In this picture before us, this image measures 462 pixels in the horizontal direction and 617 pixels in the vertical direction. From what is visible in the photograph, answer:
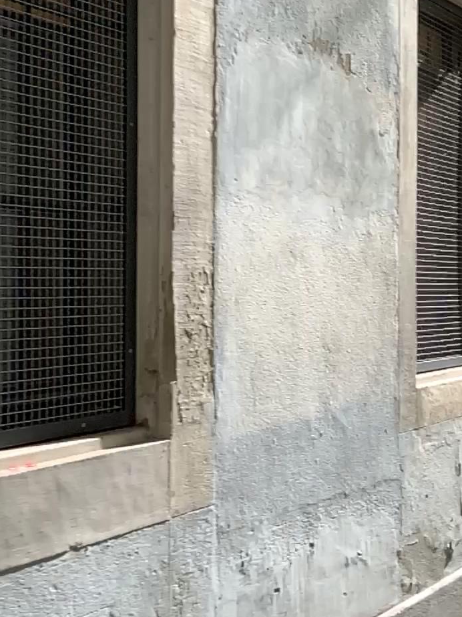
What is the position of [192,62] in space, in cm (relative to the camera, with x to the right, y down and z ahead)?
(-8, -52, 223)

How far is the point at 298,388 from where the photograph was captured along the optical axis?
2629mm

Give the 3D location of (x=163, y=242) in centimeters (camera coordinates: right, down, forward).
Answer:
(-14, -13, 220)

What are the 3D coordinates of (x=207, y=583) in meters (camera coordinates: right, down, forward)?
(-0.05, 0.59, 2.34)

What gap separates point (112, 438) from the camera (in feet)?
6.95

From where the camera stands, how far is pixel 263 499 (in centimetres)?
251

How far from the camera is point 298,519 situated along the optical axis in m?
2.64

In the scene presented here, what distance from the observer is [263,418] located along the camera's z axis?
2.50 meters

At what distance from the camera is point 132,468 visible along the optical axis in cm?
212

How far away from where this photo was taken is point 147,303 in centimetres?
220

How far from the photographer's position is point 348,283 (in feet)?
9.33

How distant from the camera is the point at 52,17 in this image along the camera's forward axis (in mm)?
2103
